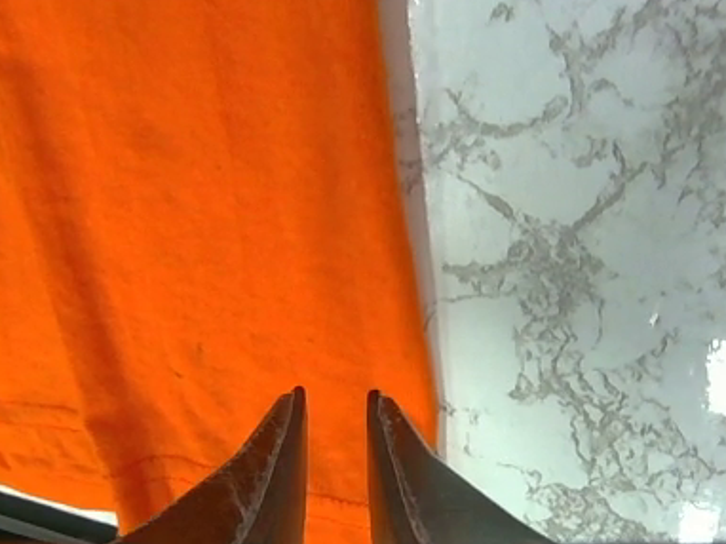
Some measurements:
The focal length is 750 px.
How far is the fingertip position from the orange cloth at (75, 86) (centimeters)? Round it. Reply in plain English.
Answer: The gap is 11 cm.
